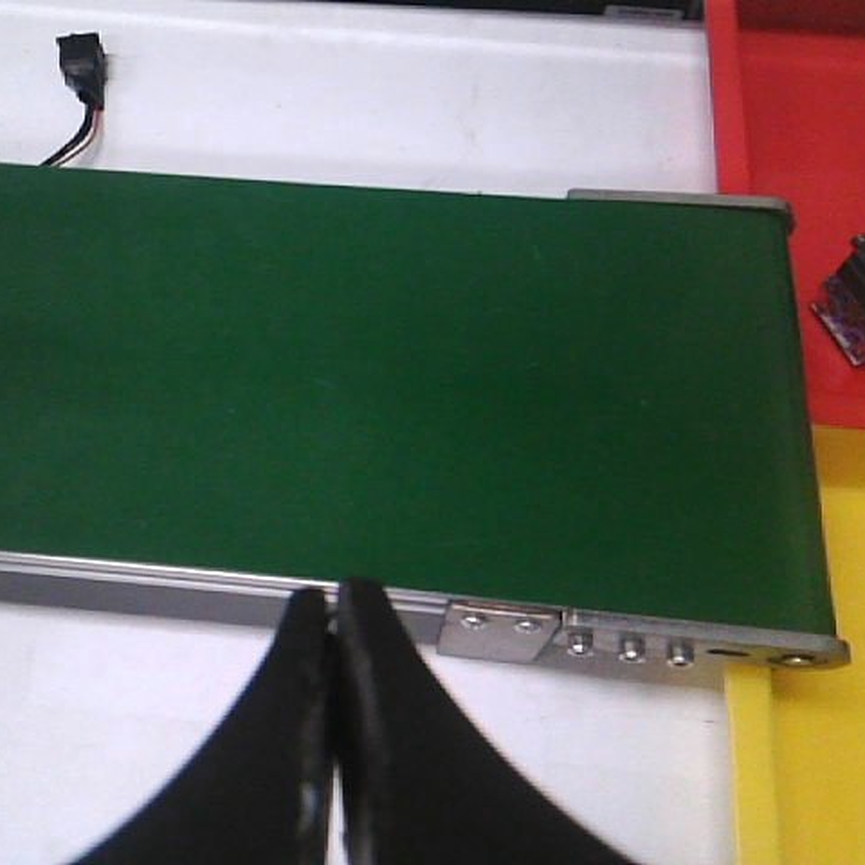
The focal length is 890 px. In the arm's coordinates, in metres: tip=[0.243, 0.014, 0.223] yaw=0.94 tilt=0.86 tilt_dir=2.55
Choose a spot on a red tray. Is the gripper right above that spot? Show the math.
Red tray: pixel (813, 80)
Where the gripper would land: (386, 779)
Error right in the picture ≈ 0.215 m
Error up in the picture ≈ 0.312 m
Picture right, in the arm's axes = (cos(yaw), sin(yaw)) = (cos(0.94), sin(0.94)) = (0.590, 0.808)
Picture up, in the arm's axes = (-sin(yaw), cos(yaw)) = (-0.808, 0.590)
Move = error right × picture right + error up × picture up = 0.215 × (0.590, 0.808) + 0.312 × (-0.808, 0.590) = (-0.125, 0.358) m
Goal = tip + move = (0.243, 0.014) + (-0.125, 0.358) = (0.118, 0.372) m
Length of the move = √((-0.125)² + 0.358²) = 0.379 m
Lined up (within 0.02 m)? 0.379 ≥ 0.02, so no
